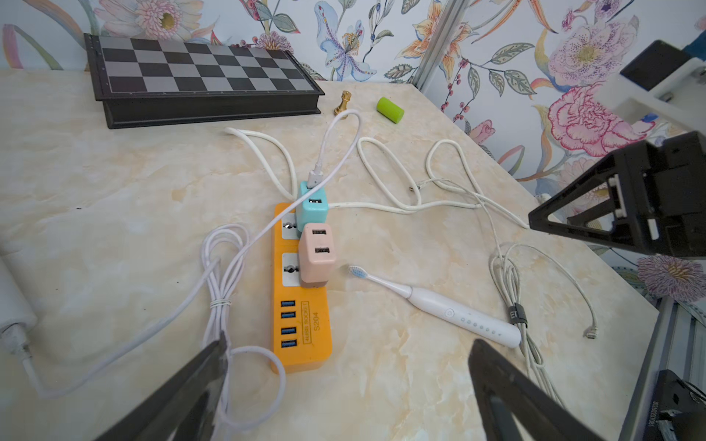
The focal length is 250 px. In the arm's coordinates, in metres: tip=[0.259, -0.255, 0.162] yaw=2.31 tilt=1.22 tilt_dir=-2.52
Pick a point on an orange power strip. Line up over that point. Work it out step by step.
Orange power strip: at (302, 346)
Where the gripper would land: (293, 407)
Gap right in the image ~ -0.003 m
Gap up in the image ~ 0.034 m
Image right, in the arm's axes = (cos(yaw), sin(yaw)) = (cos(2.31), sin(2.31)) = (-0.674, 0.739)
Image up, in the arm's axes = (-sin(yaw), cos(yaw)) = (-0.739, -0.674)
Move = gap right * image right + gap up * image up = -0.003 * (-0.674, 0.739) + 0.034 * (-0.739, -0.674) = (-0.023, -0.025) m
Target = tip + move = (0.259, -0.255) + (-0.023, -0.025) = (0.236, -0.280) m
Length of the move = sqrt((-0.023)**2 + (-0.025)**2) = 0.034 m
Lined up to begin with (within 0.02 m)? 0.034 >= 0.02, so no
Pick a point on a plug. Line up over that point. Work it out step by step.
Plug: at (317, 251)
Where the gripper would land: (293, 407)
Gap right in the image ~ -0.004 m
Gap up in the image ~ 0.095 m
Image right, in the arm's axes = (cos(yaw), sin(yaw)) = (cos(2.31), sin(2.31)) = (-0.674, 0.739)
Image up, in the arm's axes = (-sin(yaw), cos(yaw)) = (-0.739, -0.674)
Move = gap right * image right + gap up * image up = -0.004 * (-0.674, 0.739) + 0.095 * (-0.739, -0.674) = (-0.068, -0.067) m
Target = tip + move = (0.259, -0.255) + (-0.068, -0.067) = (0.191, -0.322) m
Length of the move = sqrt((-0.068)**2 + (-0.067)**2) = 0.095 m
Lined up to begin with (within 0.02 m)? 0.095 >= 0.02, so no
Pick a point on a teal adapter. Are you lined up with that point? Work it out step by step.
Teal adapter: at (312, 210)
Where the gripper would land: (293, 407)
Gap right in the image ~ -0.013 m (measured parallel to the ground, though from here the point appears right of the landing spot)
Gap up in the image ~ 0.132 m
Image right, in the arm's axes = (cos(yaw), sin(yaw)) = (cos(2.31), sin(2.31)) = (-0.674, 0.739)
Image up, in the arm's axes = (-sin(yaw), cos(yaw)) = (-0.739, -0.674)
Move = gap right * image right + gap up * image up = -0.013 * (-0.674, 0.739) + 0.132 * (-0.739, -0.674) = (-0.089, -0.099) m
Target = tip + move = (0.259, -0.255) + (-0.089, -0.099) = (0.170, -0.354) m
Length of the move = sqrt((-0.089)**2 + (-0.099)**2) = 0.133 m
Lined up (within 0.02 m)? 0.133 >= 0.02, so no
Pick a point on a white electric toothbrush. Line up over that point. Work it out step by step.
White electric toothbrush: at (459, 314)
Where the gripper would land: (293, 407)
Gap right in the image ~ 0.170 m
Gap up in the image ~ 0.081 m
Image right, in the arm's axes = (cos(yaw), sin(yaw)) = (cos(2.31), sin(2.31)) = (-0.674, 0.739)
Image up, in the arm's axes = (-sin(yaw), cos(yaw)) = (-0.739, -0.674)
Move = gap right * image right + gap up * image up = 0.170 * (-0.674, 0.739) + 0.081 * (-0.739, -0.674) = (-0.174, 0.071) m
Target = tip + move = (0.259, -0.255) + (-0.174, 0.071) = (0.085, -0.184) m
Length of the move = sqrt((-0.174)**2 + 0.071**2) = 0.188 m
Lined up to begin with (within 0.02 m)? 0.188 >= 0.02, so no
